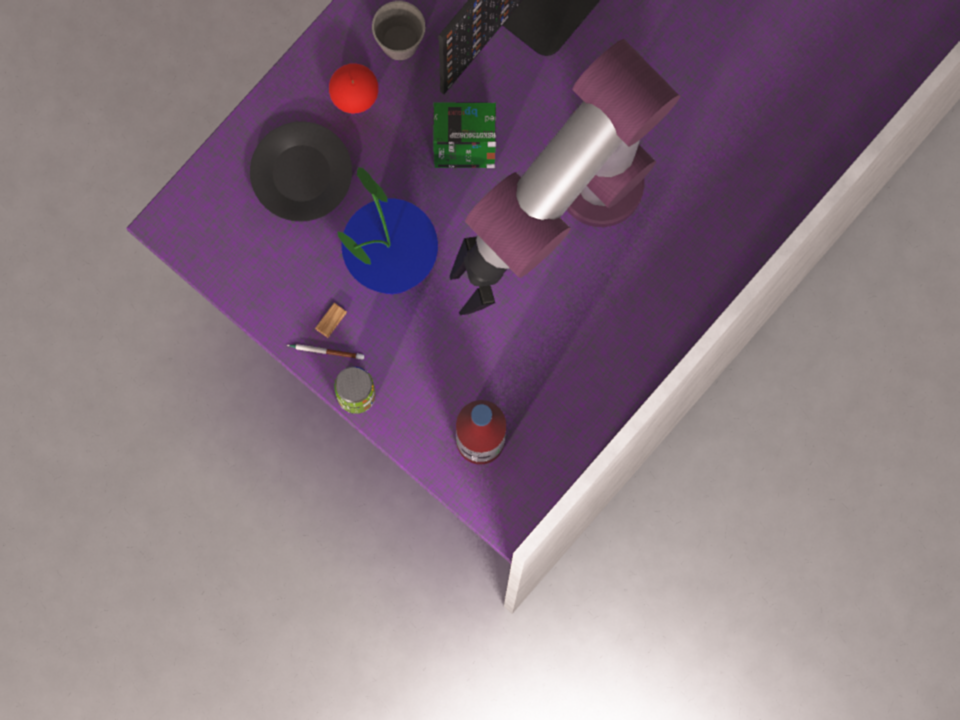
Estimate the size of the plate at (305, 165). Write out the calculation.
Actual span ≈ 16.1 cm
Edges: (265, 207), (336, 135)
Apparent span = √((336 − 265)² + (207 − 135)²) = 101 px
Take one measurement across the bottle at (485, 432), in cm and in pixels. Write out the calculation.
Actual span ≈ 7.4 cm
Edges: (456, 432), (505, 432)
Apparent span = 505 − 456 = 49 px
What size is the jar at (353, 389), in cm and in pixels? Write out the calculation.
Actual span ≈ 5.7 cm
Edges: (336, 393), (373, 386)
Apparent span = √((373 − 336)² + (393 − 386)²) = 38 px
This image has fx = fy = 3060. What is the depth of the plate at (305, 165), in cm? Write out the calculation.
Depth = focal length × actual span / apparent span = 3060 × 16.1 / 101 = 487.8 cm
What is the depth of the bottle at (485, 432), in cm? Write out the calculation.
Depth = focal length × actual span / apparent span = 3060 × 7.4 / 49 = 462.1 cm
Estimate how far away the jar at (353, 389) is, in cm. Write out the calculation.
Depth = focal length × actual span / apparent span = 3060 × 5.7 / 38 = 459.0 cm
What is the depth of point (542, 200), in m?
4.32
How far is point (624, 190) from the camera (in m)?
4.65
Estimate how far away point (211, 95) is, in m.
5.67
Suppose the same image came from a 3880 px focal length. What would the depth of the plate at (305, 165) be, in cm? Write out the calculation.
Depth = focal length × actual span / apparent span = 3880 × 16.1 / 101 = 618.5 cm
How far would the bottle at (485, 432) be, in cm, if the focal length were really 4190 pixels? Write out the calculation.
Depth = focal length × actual span / apparent span = 4190 × 7.4 / 49 = 632.8 cm
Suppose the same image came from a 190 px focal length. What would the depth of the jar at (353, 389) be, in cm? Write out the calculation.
Depth = focal length × actual span / apparent span = 190 × 5.7 / 38 = 28.5 cm
